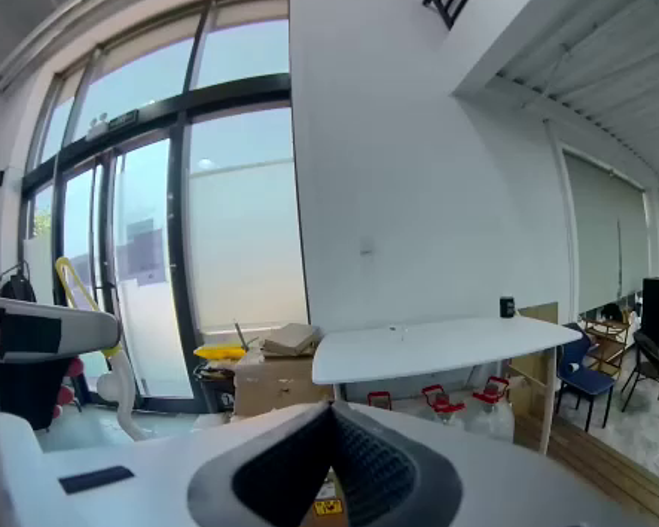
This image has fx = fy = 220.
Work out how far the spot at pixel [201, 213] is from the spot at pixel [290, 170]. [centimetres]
72.5
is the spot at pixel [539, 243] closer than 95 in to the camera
Yes
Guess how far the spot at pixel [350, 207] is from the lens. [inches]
50.0
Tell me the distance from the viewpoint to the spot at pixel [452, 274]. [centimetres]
129.1
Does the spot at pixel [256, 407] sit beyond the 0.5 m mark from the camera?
Yes
